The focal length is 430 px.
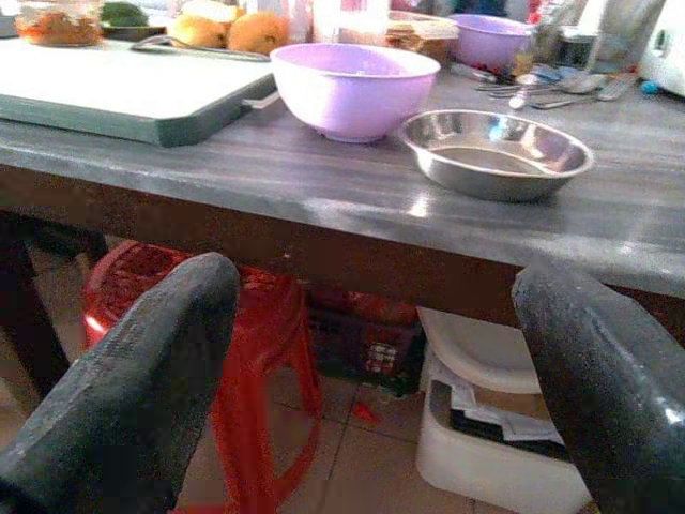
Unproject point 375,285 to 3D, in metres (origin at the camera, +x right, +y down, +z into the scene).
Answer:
(0.023, 0.024, 0.320)

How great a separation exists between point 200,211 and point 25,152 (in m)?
0.15

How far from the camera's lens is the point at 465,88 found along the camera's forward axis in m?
0.59

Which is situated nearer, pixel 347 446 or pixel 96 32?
pixel 96 32

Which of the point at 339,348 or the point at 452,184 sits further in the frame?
the point at 339,348

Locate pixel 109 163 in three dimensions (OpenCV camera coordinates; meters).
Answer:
(-0.174, -0.066, 0.322)

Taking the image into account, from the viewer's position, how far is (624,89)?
0.63 m

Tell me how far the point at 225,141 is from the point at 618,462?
13.95 inches

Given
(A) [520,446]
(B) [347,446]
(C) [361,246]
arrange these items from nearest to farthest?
1. (C) [361,246]
2. (A) [520,446]
3. (B) [347,446]

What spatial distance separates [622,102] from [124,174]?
611 mm

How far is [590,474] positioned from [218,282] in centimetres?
7.5

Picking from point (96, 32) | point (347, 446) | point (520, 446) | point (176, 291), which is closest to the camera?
point (176, 291)

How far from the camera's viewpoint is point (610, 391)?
0.07 meters

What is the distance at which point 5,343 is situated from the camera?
60.2 cm

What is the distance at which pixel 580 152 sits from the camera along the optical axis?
1.067 ft

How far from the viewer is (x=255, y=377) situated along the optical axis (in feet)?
1.93

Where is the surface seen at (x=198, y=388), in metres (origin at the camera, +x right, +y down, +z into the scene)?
(-0.026, 0.024, 0.077)

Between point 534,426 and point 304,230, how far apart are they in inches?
23.32

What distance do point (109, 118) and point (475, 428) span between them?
2.249 ft

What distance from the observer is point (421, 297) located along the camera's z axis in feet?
1.03

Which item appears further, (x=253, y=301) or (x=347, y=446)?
(x=347, y=446)

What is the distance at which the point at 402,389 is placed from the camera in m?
1.03

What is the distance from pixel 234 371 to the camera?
56.4cm
